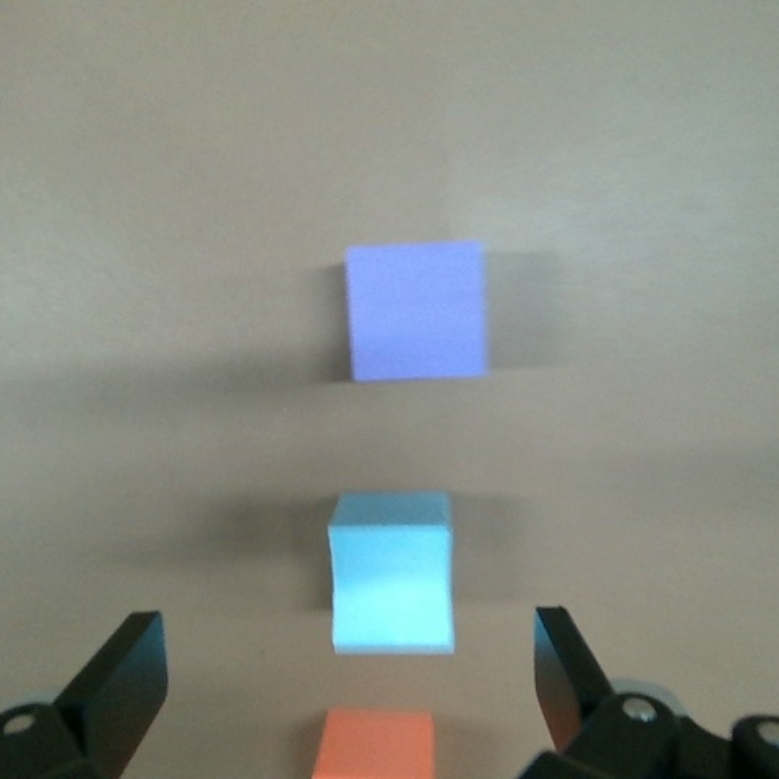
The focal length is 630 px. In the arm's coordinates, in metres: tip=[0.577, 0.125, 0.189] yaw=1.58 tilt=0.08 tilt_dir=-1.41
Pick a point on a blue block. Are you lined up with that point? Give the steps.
Blue block: at (390, 536)
Spot straight below the gripper: (394, 457)
Error right in the image ≈ 0.001 m
Error up in the image ≈ -0.021 m
Image right, in the arm's axes = (cos(yaw), sin(yaw)) = (cos(1.58), sin(1.58)) = (-0.009, 1.000)
Image up, in the arm's axes = (-sin(yaw), cos(yaw)) = (-1.000, -0.009)
Move = error right * image right + error up * image up = 0.001 * (-0.009, 1.000) + (-0.021) * (-1.000, -0.009) = (0.021, 0.001) m
Target = tip + move = (0.577, 0.125) + (0.021, 0.001) = (0.598, 0.126) m
Distance to move = sqrt(0.021^2 + 0.001^2) = 0.021 m
Lined up (within 0.02 m)? 0.021 >= 0.02, so no
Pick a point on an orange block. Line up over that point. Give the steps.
Orange block: at (367, 745)
Spot straight below the gripper: (394, 457)
Error right in the image ≈ -0.016 m
Error up in the image ≈ -0.160 m
Image right, in the arm's axes = (cos(yaw), sin(yaw)) = (cos(1.58), sin(1.58)) = (-0.009, 1.000)
Image up, in the arm's axes = (-sin(yaw), cos(yaw)) = (-1.000, -0.009)
Move = error right * image right + error up * image up = -0.016 * (-0.009, 1.000) + (-0.160) * (-1.000, -0.009) = (0.160, -0.015) m
Target = tip + move = (0.577, 0.125) + (0.160, -0.015) = (0.737, 0.110) m
Distance to move = sqrt(0.160^2 + (-0.015)^2) = 0.161 m
Lined up to begin with (within 0.02 m)? 0.161 >= 0.02, so no
